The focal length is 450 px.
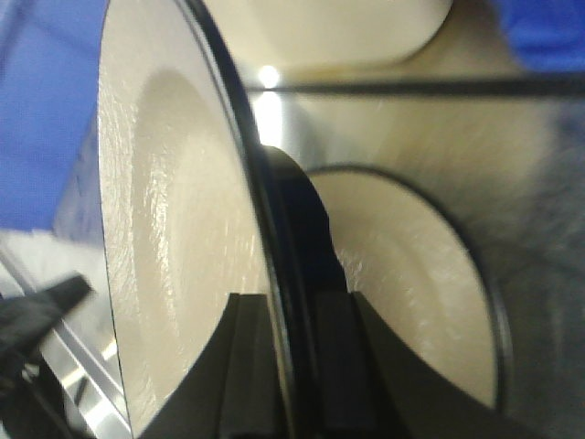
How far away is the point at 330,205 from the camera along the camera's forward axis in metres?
0.335

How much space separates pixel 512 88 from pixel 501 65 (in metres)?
0.020

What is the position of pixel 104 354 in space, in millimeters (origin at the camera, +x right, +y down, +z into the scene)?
(-199, 156, 483)

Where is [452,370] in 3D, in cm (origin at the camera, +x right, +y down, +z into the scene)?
(9.0, 9.3, 25.9)

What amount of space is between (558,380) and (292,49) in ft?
0.967

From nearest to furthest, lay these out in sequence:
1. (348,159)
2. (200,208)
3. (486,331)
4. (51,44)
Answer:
(200,208), (486,331), (348,159), (51,44)

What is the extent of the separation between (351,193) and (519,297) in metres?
0.124

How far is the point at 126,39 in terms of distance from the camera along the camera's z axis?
0.595ft

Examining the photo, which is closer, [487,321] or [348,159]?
[487,321]

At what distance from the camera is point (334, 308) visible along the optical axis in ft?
0.331

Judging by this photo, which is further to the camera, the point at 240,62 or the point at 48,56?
the point at 48,56

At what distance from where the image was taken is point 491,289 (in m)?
0.255

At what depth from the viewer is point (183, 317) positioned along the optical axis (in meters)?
0.218

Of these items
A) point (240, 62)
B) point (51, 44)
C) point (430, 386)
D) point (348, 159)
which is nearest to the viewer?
point (430, 386)

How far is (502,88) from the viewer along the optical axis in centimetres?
30.1

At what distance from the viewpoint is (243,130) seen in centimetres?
9.9

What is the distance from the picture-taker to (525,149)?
0.923 ft

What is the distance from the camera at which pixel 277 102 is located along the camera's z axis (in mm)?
443

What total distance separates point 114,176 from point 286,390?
0.181 meters

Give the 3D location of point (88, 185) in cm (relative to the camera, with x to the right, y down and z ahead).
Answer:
(-29.2, -3.1, 65.1)

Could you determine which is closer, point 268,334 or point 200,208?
point 268,334

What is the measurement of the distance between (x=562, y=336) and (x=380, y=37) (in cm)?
22.5

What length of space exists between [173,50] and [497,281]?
0.213 m
